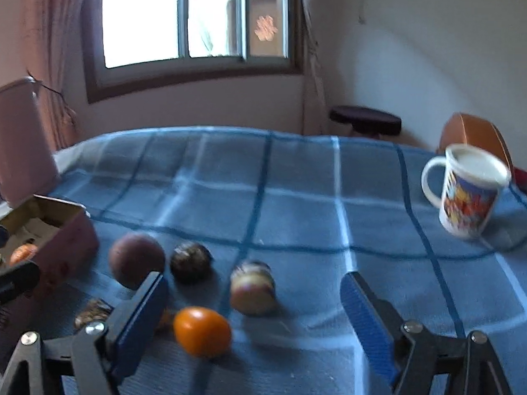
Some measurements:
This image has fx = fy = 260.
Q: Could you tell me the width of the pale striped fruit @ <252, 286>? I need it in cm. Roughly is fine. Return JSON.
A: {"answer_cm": 3}
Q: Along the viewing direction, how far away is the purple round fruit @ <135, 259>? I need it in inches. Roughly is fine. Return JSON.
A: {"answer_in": 7}
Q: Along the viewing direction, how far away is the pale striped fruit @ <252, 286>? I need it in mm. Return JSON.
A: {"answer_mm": 176}
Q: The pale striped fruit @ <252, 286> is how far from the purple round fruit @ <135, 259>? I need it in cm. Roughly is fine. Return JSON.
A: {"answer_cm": 9}
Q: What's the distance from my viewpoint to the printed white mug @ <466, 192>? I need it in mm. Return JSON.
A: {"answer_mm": 219}
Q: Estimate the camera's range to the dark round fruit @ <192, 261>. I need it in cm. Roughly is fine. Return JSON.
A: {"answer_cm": 21}
